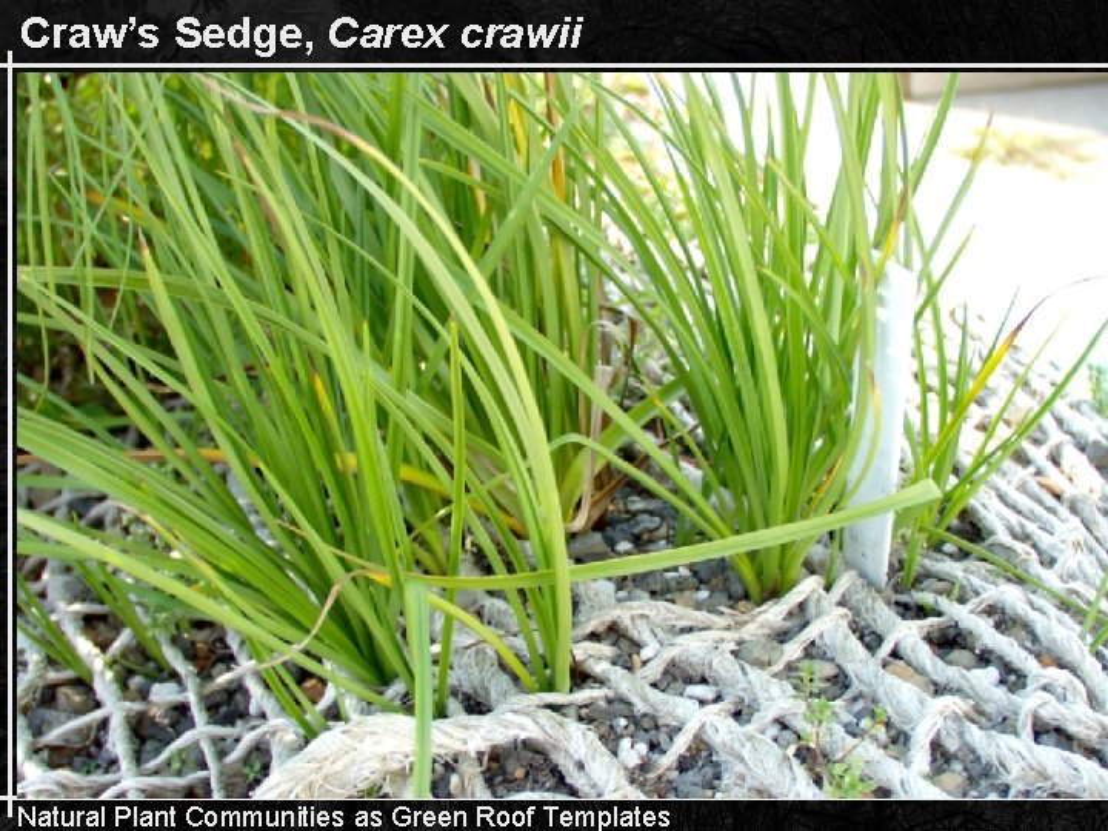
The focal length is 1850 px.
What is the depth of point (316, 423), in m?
0.671
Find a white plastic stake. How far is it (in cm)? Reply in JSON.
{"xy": [887, 427], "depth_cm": 68.8}
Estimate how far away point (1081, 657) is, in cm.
68.8
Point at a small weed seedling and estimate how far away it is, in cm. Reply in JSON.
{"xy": [814, 740], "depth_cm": 66.7}
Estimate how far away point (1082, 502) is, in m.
0.772
